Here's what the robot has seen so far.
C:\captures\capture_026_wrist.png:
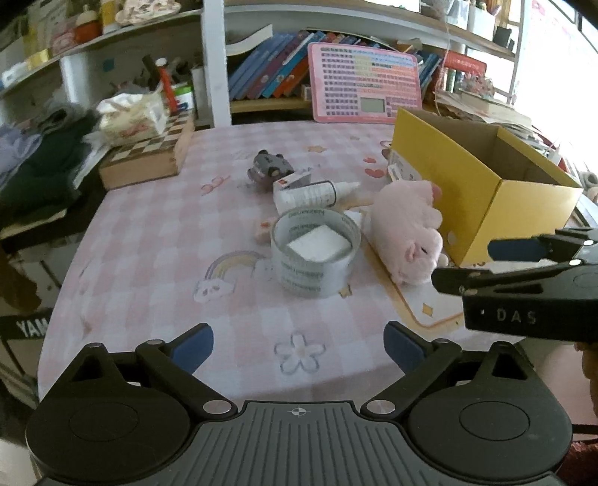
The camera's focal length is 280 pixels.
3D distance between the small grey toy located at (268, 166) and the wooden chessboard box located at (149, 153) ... 21.9 cm
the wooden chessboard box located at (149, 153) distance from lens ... 38.8 cm
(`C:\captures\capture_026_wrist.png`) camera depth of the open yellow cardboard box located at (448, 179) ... 27.9 cm
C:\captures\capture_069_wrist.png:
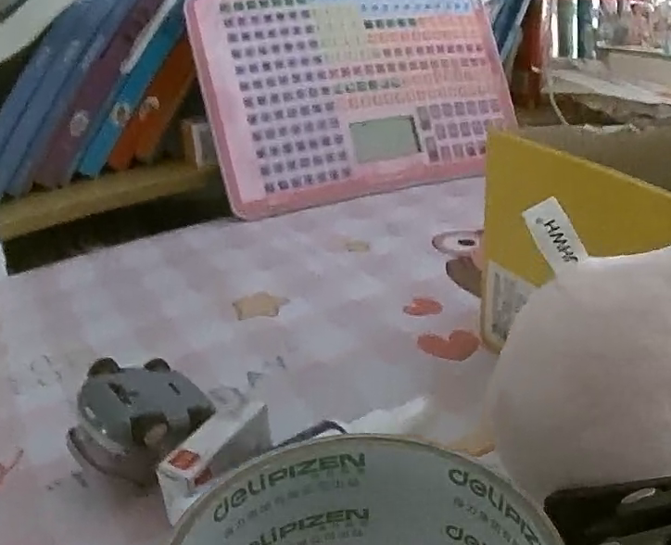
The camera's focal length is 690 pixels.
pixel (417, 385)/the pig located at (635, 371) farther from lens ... Pixel (417, 385)
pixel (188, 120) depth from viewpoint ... 62.7 cm
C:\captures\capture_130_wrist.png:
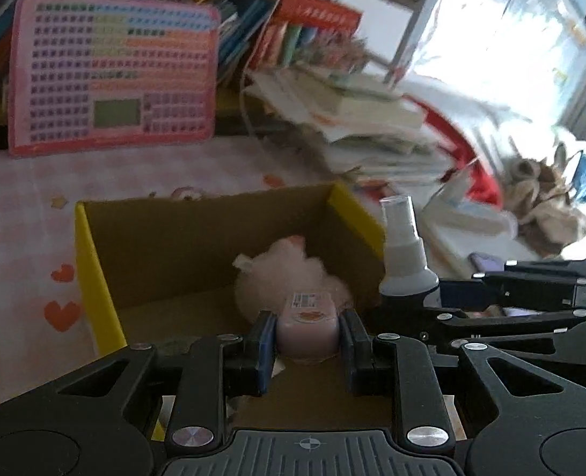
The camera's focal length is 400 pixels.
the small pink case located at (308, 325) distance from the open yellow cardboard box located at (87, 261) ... 17.1 cm
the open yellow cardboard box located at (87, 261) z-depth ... 22.6 cm
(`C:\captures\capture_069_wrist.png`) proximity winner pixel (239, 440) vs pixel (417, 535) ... Pixel (417, 535)
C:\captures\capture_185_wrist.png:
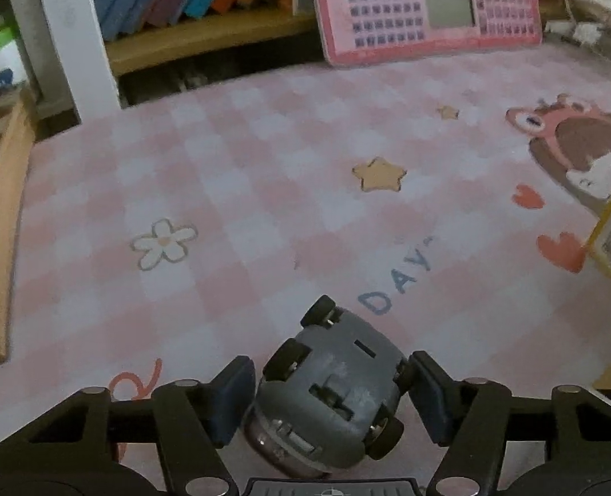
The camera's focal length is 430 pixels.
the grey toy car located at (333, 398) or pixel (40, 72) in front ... The grey toy car located at (333, 398)
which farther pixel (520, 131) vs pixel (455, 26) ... Pixel (455, 26)
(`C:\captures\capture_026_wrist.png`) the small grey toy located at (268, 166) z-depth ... 34.1 cm
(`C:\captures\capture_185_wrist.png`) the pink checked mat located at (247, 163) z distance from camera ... 28.6 cm
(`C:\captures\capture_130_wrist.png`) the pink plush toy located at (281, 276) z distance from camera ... 32.6 cm
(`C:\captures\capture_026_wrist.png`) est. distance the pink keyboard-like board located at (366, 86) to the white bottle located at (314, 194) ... 47.5 cm
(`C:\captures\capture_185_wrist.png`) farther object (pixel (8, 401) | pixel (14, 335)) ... Pixel (14, 335)
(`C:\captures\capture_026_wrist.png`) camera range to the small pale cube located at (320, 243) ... 26.8 cm
